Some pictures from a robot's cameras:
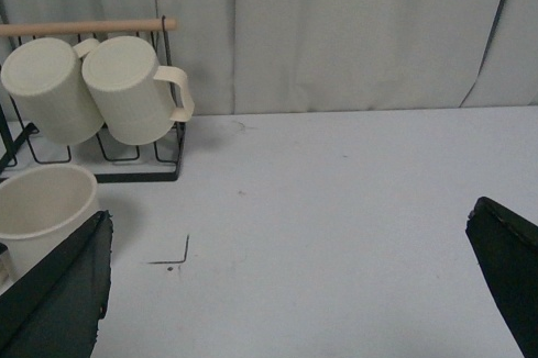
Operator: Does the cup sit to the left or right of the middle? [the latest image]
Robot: Left.
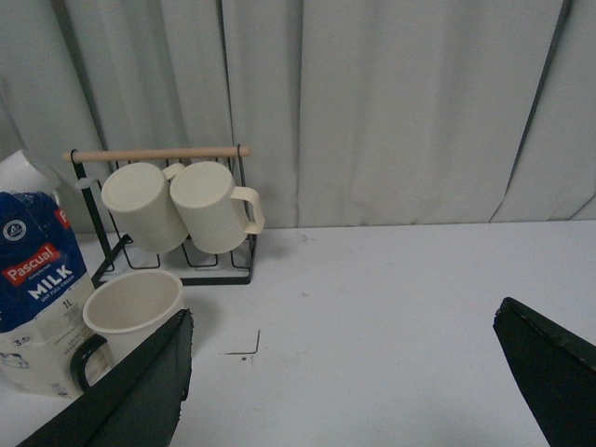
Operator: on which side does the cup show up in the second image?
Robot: Left.
